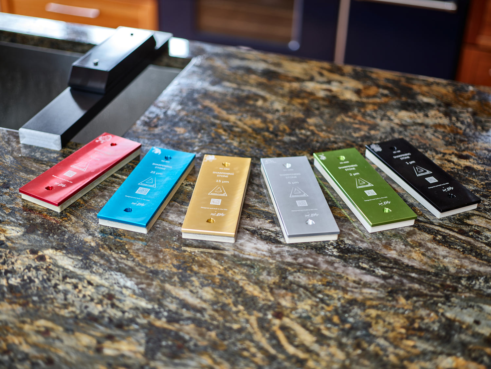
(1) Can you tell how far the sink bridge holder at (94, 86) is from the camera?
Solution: About 43 inches.
